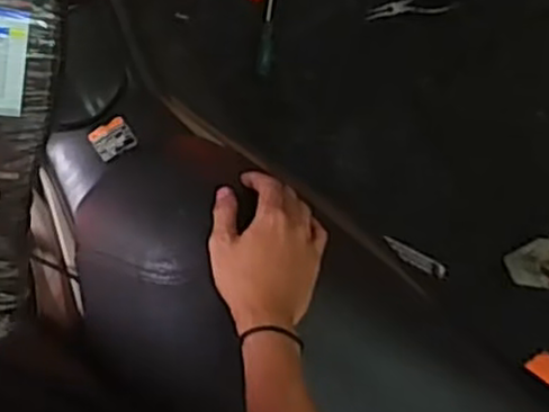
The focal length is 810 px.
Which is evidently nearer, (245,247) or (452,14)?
(245,247)

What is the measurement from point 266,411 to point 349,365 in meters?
0.21

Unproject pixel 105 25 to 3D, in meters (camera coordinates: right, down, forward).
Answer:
(-0.183, -0.196, 0.855)

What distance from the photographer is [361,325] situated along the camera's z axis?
0.80m

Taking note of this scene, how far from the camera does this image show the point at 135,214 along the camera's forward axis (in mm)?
736

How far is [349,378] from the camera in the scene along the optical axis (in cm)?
78.6

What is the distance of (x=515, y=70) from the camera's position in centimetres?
164.2

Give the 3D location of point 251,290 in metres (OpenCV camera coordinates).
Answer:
(-0.020, 0.067, 0.658)

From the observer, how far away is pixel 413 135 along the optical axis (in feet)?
5.24

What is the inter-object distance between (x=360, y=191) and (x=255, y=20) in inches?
14.99

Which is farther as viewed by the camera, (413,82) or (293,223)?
(413,82)

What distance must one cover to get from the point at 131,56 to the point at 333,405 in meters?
0.42

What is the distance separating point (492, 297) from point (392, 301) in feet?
2.78

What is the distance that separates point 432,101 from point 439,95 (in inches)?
0.71

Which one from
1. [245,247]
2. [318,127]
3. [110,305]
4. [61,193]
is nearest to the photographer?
[245,247]

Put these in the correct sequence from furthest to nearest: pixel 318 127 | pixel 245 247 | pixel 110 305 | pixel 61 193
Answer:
pixel 318 127
pixel 61 193
pixel 110 305
pixel 245 247

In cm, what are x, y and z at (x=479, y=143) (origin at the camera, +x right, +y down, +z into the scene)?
(38.0, -12.1, 162.0)

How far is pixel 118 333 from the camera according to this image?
734 millimetres

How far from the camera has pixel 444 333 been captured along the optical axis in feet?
2.75

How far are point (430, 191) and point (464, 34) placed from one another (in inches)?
12.07

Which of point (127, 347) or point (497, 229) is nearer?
point (127, 347)

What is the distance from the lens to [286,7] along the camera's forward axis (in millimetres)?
1524

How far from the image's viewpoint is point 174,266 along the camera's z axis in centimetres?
71.1
